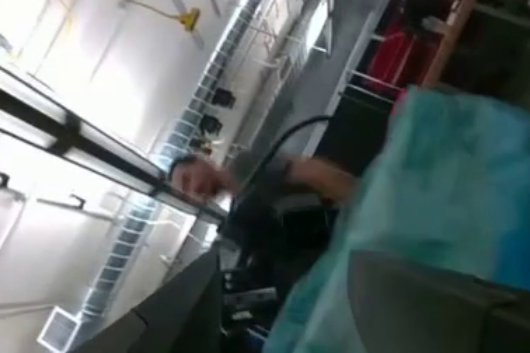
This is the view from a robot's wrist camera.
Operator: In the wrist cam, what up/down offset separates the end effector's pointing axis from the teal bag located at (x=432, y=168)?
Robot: Up: 10 mm
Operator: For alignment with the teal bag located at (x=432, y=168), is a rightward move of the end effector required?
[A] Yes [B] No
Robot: A
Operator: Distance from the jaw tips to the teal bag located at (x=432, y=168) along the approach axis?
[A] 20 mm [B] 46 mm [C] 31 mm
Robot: B
